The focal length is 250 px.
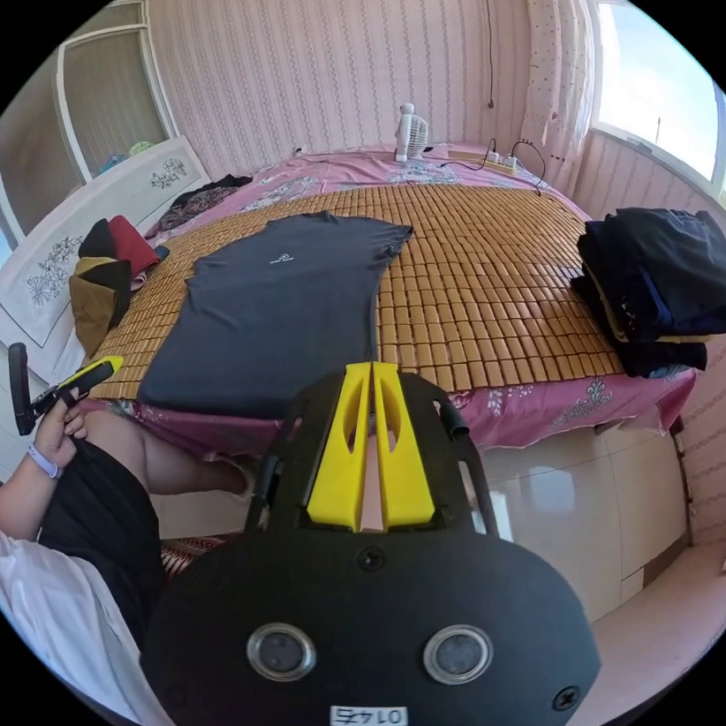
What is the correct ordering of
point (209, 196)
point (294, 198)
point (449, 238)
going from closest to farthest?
point (449, 238)
point (294, 198)
point (209, 196)

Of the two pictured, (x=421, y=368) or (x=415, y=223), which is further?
(x=415, y=223)

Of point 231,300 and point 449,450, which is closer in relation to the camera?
point 449,450

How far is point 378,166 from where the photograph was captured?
2.971 ft

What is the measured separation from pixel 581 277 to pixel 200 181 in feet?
7.304

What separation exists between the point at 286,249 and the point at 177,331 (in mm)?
307

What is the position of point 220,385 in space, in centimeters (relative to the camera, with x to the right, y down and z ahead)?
(-21.9, 3.4, 34.6)

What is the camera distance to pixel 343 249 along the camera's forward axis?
0.496 metres

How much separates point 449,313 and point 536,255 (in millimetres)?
293

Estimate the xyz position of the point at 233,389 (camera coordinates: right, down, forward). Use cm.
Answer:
(-19.2, 3.8, 34.0)

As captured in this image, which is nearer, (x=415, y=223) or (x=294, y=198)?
(x=415, y=223)

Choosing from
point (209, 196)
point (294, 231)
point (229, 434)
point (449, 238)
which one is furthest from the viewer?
point (209, 196)

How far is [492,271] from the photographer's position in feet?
1.327

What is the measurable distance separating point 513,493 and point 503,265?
25.59 inches

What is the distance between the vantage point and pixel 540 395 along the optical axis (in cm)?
28.6

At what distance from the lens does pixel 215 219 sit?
822mm

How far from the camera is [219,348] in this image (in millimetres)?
387

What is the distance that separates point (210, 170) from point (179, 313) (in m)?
1.784

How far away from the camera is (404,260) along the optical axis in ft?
1.468

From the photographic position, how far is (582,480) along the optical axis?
578 millimetres

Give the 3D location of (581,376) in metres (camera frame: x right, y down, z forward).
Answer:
(0.308, 0.019, 0.267)

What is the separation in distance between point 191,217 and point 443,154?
134.0 cm

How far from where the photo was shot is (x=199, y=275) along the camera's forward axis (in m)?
0.535
